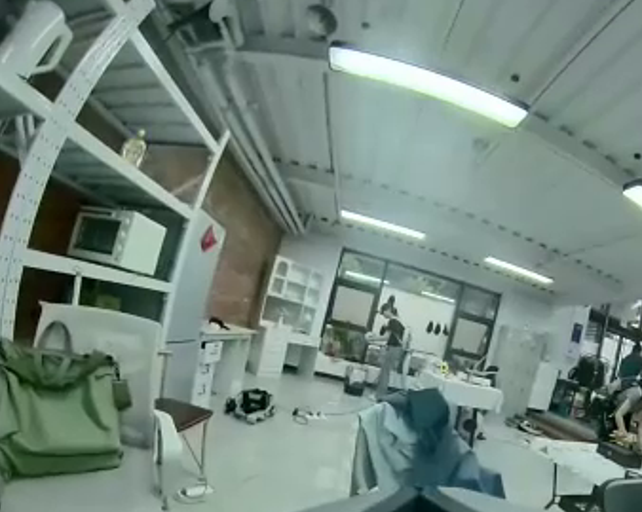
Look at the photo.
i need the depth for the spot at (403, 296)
Roughly 417.8 cm.
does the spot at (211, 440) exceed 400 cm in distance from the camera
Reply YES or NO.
NO
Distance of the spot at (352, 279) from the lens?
Somewhere near 453.1 cm.
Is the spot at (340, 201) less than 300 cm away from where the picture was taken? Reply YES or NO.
NO
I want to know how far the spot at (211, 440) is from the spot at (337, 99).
Best guess: 285.7 cm.
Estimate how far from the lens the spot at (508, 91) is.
172.9 cm.
